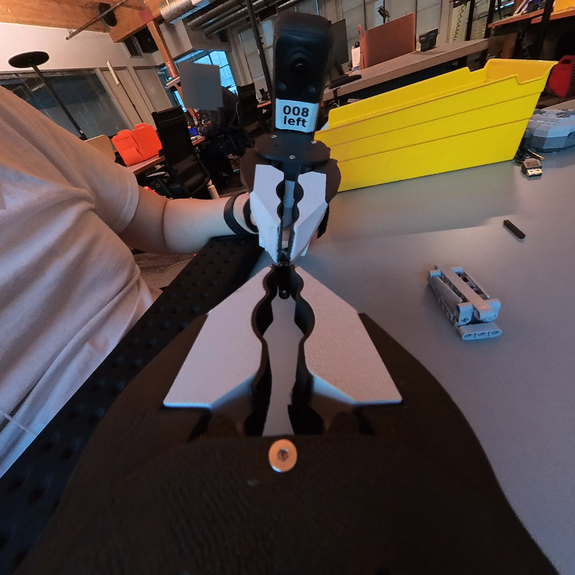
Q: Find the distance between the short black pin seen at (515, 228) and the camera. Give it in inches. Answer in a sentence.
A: In this image, the depth of the short black pin seen at (515, 228) is roughly 9.1 inches.
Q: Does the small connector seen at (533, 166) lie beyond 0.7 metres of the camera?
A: No.
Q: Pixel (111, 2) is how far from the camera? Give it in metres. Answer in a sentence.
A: From the viewpoint of this photo, pixel (111, 2) is 4.453 metres away.
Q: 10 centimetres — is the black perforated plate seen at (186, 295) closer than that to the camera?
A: No.
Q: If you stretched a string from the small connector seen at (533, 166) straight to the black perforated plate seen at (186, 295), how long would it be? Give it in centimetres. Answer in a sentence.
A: Taking depth into account, the small connector seen at (533, 166) and the black perforated plate seen at (186, 295) are 44.9 centimetres apart.
